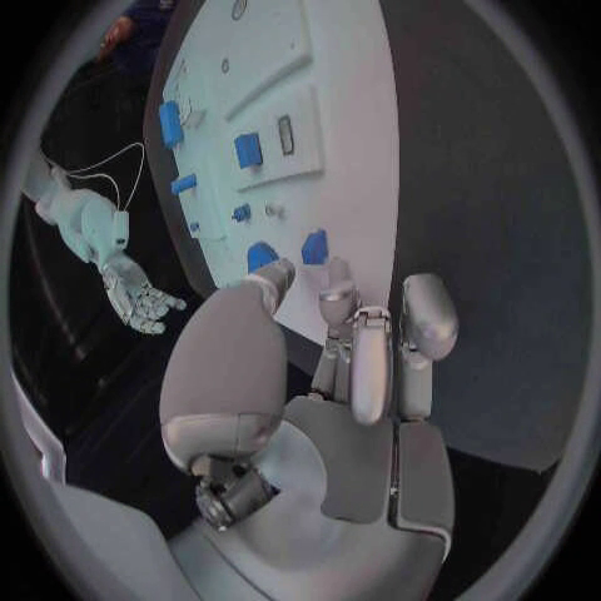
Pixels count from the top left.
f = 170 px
The distance between the camera and the point at 428,239 comes out to 3.5 inches.
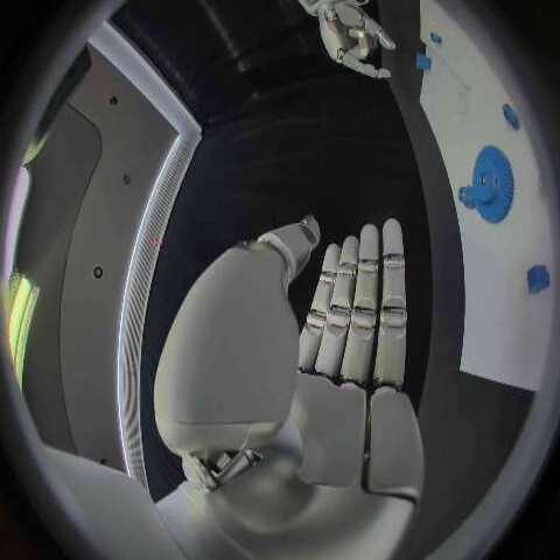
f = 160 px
The distance between the camera and the point at 163,169 comes out to 39.8 inches.
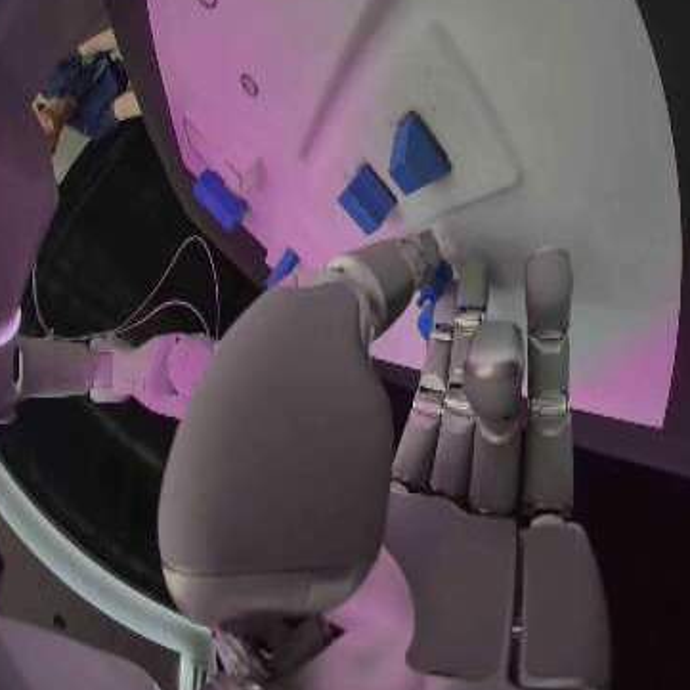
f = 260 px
The distance between the camera and the point at 245,119 comes out to 5.4 inches.
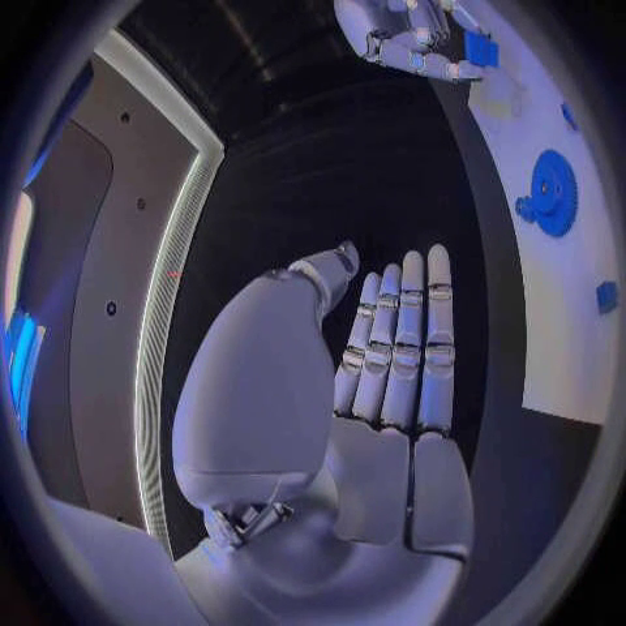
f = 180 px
The distance between the camera and the point at 204,205 comes out to 45.4 inches.
